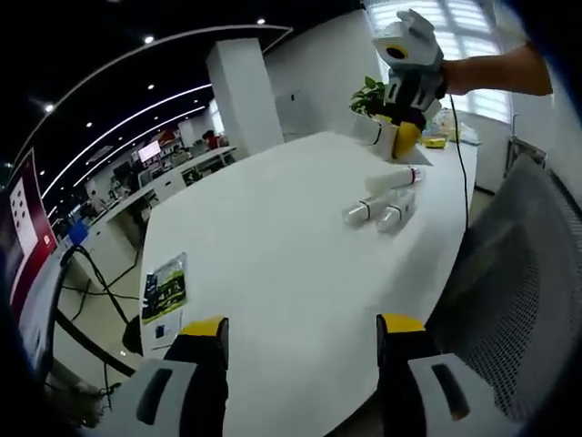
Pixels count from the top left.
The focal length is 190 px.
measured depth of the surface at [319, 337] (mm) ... 182
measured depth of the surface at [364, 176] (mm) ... 493
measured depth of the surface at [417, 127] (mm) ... 169
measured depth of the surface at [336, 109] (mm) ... 2485
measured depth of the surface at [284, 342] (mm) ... 184
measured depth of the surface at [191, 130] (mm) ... 4468
